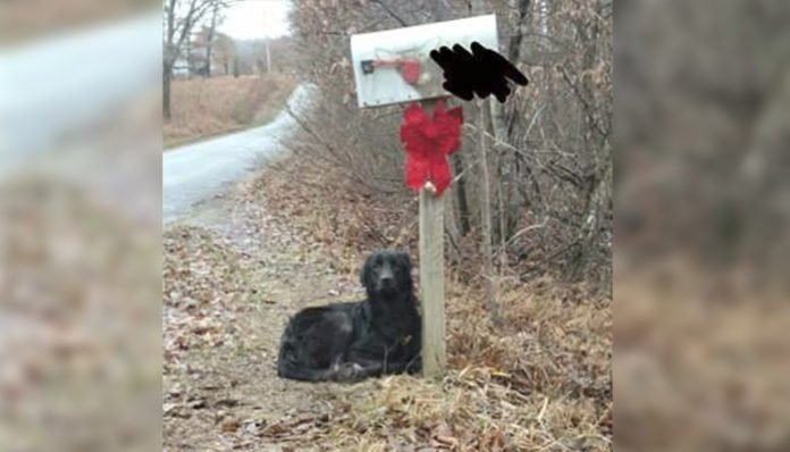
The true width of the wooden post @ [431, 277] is 0.08 meters.
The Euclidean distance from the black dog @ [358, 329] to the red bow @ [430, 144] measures 0.73 meters.
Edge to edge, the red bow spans 0.21 meters.
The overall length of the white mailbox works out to 0.53 meters.
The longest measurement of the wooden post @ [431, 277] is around 1.02 meters.
